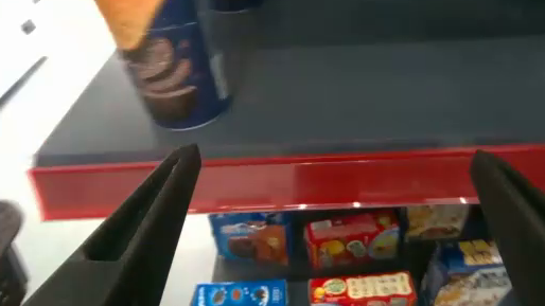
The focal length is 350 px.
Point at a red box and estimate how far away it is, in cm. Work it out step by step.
Pixel: (361, 300)
Opposite edges: (311, 304), (416, 295)
Apparent size = √((416 - 311)² + (304 - 295)²) = 105 px
Physical size ≈ 14.4 cm
Depth = focal length × physical size / apparent size = 350 × 14.4 / 105 = 48.0 cm
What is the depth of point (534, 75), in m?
0.276
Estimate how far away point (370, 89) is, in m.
0.273
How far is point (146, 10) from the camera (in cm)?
19.2
